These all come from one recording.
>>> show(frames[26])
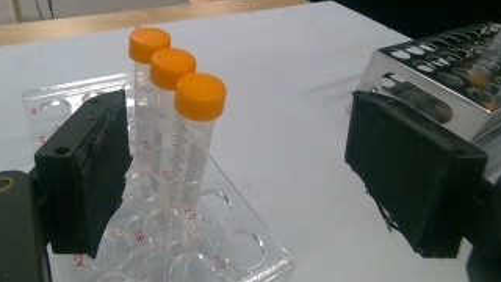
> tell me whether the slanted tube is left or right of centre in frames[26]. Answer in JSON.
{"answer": "left"}
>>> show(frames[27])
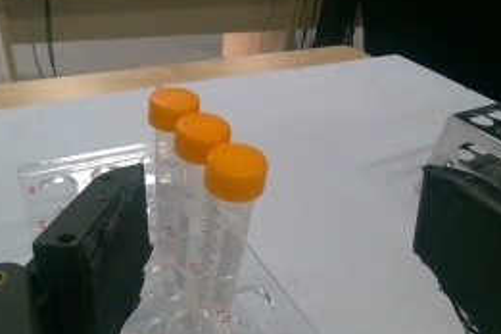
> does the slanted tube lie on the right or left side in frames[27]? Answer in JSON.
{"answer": "left"}
